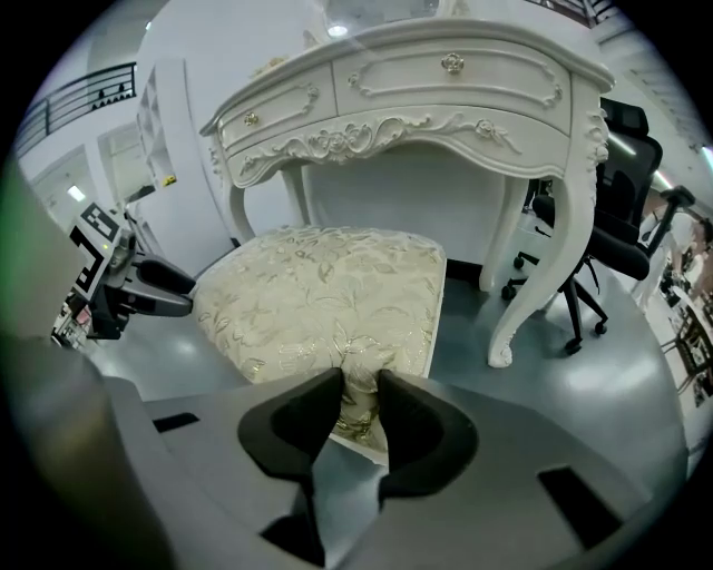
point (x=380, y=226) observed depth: 80 cm
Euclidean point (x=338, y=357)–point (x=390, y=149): 34 cm
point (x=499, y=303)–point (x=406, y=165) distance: 72 cm
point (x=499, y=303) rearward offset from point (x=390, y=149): 38 cm
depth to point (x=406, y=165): 57 cm
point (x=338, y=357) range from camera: 11 cm
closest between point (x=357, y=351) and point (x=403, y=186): point (x=357, y=351)
